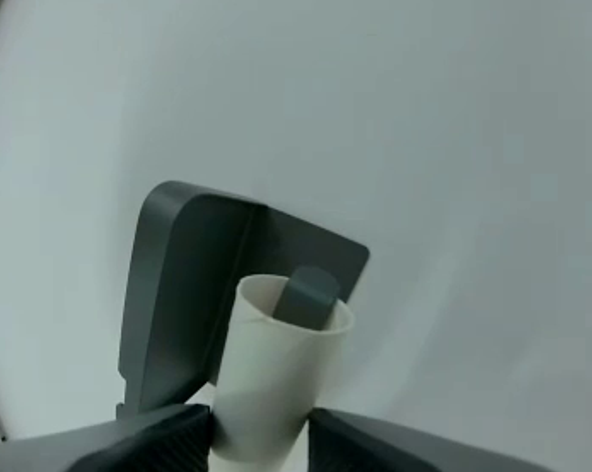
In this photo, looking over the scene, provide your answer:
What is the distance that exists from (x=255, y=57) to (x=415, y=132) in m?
0.140

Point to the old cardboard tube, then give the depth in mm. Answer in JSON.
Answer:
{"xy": [285, 358], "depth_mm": 74}

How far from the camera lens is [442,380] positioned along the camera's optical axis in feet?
0.547

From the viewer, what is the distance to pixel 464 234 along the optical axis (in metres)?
0.165

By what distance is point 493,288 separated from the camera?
0.521ft

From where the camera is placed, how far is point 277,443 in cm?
8.1

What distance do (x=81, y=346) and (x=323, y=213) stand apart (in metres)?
0.394

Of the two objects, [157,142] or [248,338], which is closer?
[248,338]

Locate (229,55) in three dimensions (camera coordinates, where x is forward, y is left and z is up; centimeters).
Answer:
(20.5, 5.3, 16.1)

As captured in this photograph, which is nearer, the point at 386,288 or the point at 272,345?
the point at 272,345

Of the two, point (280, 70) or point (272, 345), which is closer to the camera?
point (272, 345)

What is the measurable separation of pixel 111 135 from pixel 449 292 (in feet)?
1.173

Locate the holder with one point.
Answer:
(190, 290)

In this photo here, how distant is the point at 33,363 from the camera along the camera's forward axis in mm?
347

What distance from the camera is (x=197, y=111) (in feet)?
0.704

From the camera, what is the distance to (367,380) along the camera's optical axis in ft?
0.596

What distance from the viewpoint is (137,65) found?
23.4cm

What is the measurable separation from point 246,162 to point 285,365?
168 millimetres

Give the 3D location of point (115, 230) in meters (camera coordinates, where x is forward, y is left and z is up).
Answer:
(0.249, 0.200, 0.012)
